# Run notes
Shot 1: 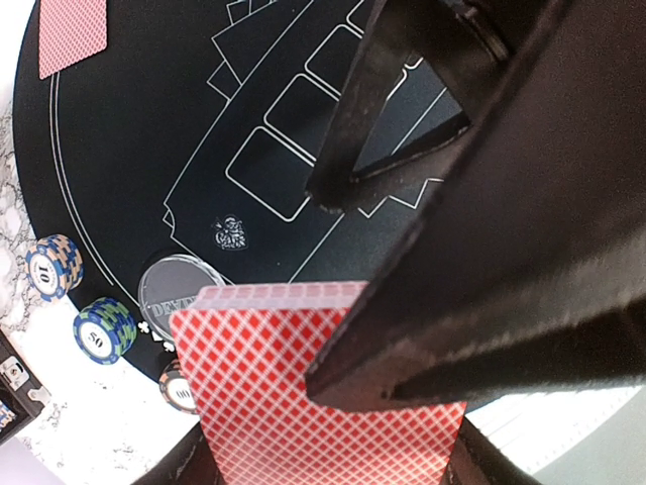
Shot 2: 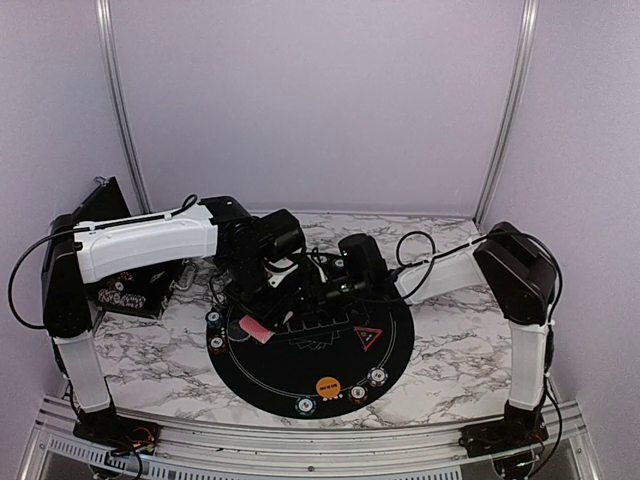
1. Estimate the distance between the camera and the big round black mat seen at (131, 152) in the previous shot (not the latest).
Around 17.2cm
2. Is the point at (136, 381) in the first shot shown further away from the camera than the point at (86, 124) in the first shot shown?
Yes
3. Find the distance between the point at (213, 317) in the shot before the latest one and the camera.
Around 6.0cm
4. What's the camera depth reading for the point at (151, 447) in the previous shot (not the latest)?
Around 24.3cm
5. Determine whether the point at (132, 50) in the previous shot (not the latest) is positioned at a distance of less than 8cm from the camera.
No
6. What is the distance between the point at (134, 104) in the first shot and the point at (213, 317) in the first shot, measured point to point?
Around 16.9cm
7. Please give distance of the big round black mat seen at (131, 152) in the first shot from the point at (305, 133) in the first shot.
Around 10.3cm
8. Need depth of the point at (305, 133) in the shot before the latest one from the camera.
Around 17.1cm
